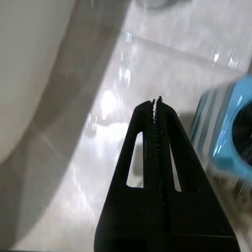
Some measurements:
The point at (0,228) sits 455 millimetres from the camera.
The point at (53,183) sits 442 millimetres from the camera.
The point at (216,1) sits 417 millimetres from the camera.
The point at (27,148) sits 440 millimetres from the camera.
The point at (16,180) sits 446 millimetres from the camera.
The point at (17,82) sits 335 millimetres from the camera.
